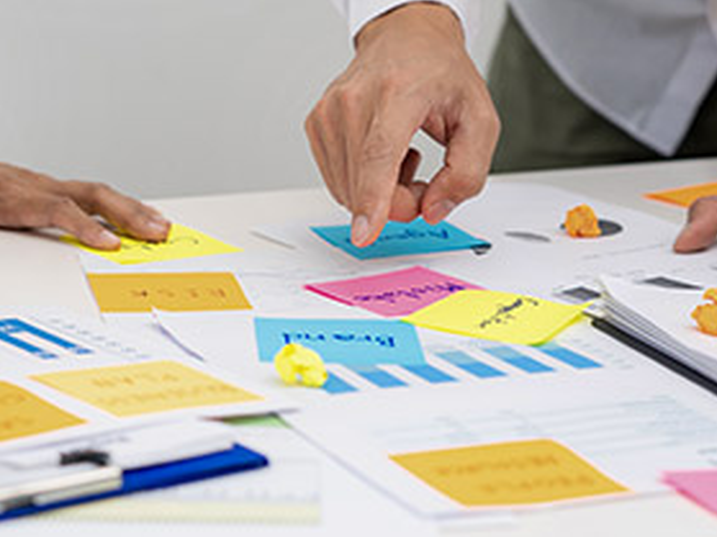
Please give distance of the blue sticky note near (x=402, y=240) from the pink sticky note near (x=391, y=291).
Options: 107 mm | 56 mm | 29 mm | 208 mm
107 mm
Compute the norm of the vector from the yellow sticky note near (x=510, y=474) to pixel (x=582, y=106).
Options: 187 mm | 376 mm | 1518 mm | 756 mm
756 mm
Along the viewing direction, how far away is the pink sticky note near (x=391, y=291)?
Options: 285 mm | 533 mm | 998 mm
998 mm
what's the real distance pixel (x=574, y=44) to pixel (x=648, y=91)
Options: 37 mm | 20 mm | 67 mm
67 mm
Could you estimate how far the blue sticky note near (x=402, y=240) is from the camera?
Options: 1102 mm | 529 mm
1102 mm
depth from camera for the yellow sticky note near (x=510, y=474)
Options: 3563 mm | 362 mm | 776 mm | 1662 mm
776 mm
